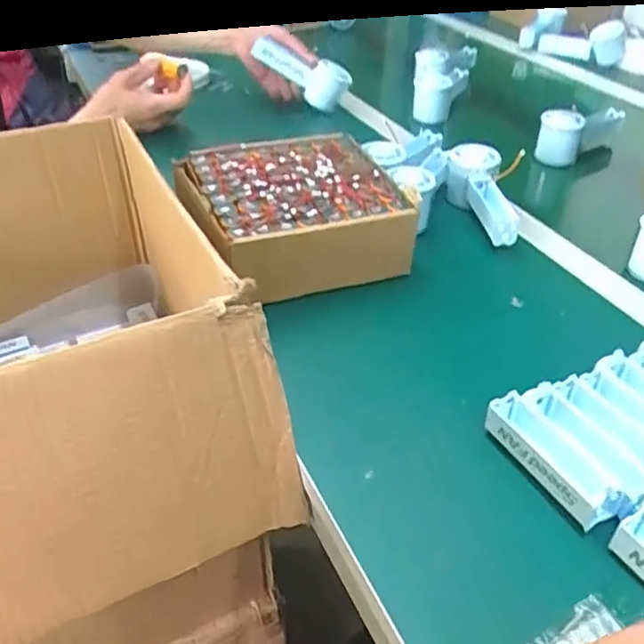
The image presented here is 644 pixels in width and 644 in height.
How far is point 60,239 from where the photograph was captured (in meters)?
0.782

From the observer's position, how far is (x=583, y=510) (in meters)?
0.405

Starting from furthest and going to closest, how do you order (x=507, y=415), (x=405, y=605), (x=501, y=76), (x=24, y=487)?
(x=501, y=76)
(x=405, y=605)
(x=507, y=415)
(x=24, y=487)

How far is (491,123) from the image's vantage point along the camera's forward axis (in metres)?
1.026

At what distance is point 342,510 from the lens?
0.848 metres

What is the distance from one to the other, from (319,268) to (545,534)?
1.594 ft

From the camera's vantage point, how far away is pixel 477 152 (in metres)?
0.678

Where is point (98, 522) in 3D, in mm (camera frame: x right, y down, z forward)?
(-145, 130, 410)

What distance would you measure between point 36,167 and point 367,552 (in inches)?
24.71

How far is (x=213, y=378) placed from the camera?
1.375ft

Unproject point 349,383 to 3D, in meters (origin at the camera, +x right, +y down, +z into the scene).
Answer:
(0.031, 0.070, 0.719)

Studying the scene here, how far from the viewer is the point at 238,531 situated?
0.452 meters

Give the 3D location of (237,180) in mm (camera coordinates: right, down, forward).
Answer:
(-83, -139, 617)

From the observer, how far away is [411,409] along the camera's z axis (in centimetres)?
75.7

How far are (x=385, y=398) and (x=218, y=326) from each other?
36.4 cm

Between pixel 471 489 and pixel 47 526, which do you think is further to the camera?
pixel 471 489

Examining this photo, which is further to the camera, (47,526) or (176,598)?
(176,598)

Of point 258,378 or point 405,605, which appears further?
point 405,605

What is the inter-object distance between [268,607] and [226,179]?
46.2cm

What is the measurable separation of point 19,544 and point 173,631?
0.321 meters

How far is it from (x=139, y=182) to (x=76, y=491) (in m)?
0.326

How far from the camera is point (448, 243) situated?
699 millimetres

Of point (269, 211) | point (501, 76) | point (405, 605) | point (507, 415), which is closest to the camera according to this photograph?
point (507, 415)
